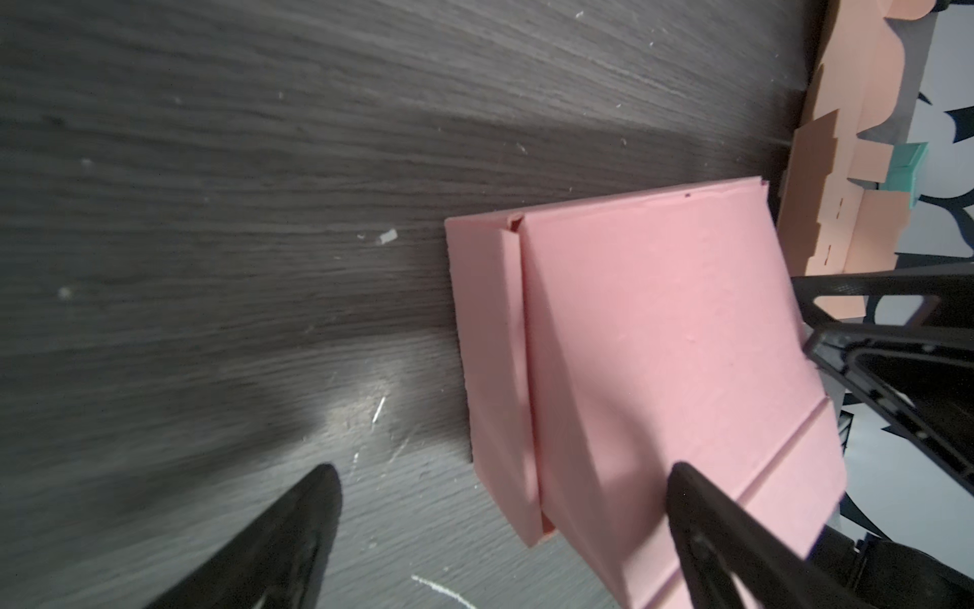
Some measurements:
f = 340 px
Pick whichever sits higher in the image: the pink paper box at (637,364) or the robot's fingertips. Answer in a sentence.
The pink paper box at (637,364) is higher in the image.
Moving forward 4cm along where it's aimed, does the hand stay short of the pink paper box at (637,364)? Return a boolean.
False
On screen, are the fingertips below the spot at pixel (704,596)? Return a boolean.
False.
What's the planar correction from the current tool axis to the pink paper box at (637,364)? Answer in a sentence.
Jog 4.1cm to the right and 2.5cm up.
